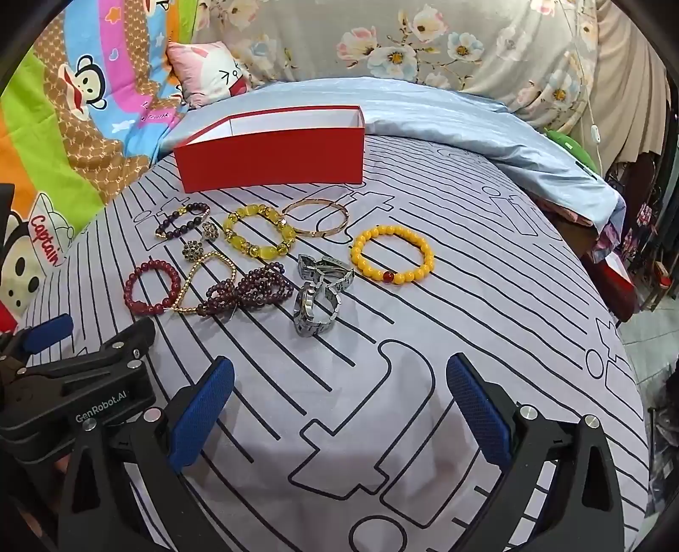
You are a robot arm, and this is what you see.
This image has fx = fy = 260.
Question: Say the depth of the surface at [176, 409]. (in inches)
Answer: 2.6 inches

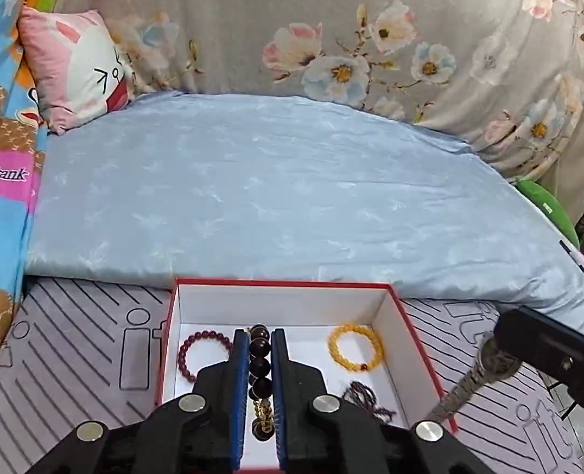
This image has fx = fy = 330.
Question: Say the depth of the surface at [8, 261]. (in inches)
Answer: 11.5 inches

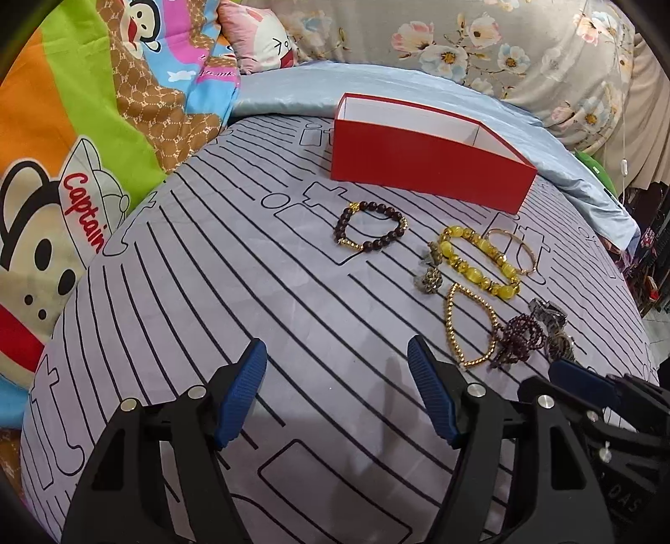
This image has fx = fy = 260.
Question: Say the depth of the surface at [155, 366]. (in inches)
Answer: 4.5 inches

